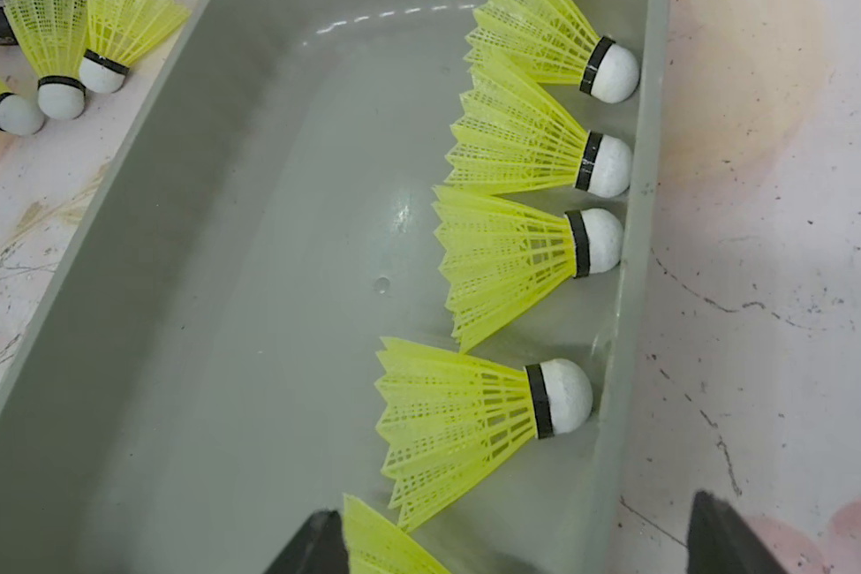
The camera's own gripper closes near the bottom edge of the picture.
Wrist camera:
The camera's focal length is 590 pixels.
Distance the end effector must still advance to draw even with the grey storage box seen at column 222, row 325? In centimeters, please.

18.2 centimeters

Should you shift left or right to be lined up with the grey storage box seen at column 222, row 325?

Left

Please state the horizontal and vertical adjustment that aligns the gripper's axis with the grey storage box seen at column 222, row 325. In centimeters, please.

15.1 centimeters left, 10.1 centimeters down

